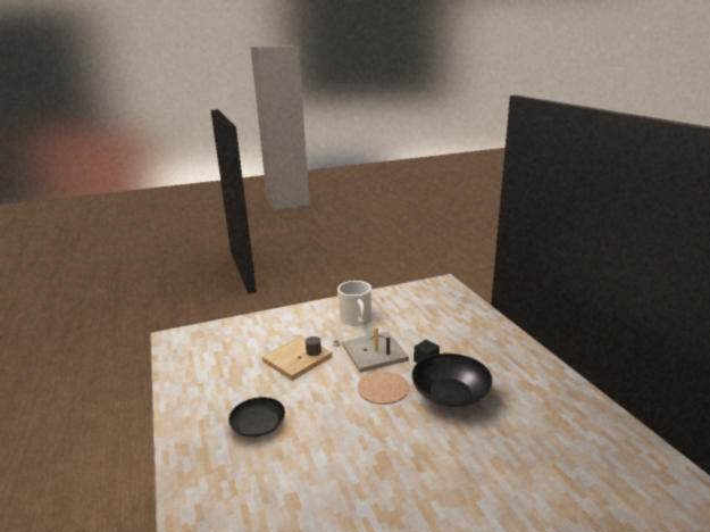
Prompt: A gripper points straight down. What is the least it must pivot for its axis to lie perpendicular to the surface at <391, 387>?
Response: 0 degrees

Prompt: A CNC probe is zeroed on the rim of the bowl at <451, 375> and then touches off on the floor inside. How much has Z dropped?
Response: 4 centimetres

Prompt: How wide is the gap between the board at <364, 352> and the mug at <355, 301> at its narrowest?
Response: 4 centimetres

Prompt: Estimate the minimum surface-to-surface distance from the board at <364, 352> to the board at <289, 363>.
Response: 4 centimetres

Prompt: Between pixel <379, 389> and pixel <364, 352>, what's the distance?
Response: 12 centimetres

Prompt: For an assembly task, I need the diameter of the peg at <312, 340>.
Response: 3 centimetres

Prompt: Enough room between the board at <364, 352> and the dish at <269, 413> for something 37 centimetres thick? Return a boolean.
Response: false

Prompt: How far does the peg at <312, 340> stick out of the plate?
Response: 3 centimetres

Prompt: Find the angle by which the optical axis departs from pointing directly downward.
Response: 66 degrees

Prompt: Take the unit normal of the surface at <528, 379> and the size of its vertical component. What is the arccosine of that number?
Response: 0 degrees

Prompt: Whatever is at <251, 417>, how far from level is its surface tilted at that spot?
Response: 1 degree

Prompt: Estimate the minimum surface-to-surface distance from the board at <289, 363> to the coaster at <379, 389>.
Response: 10 centimetres

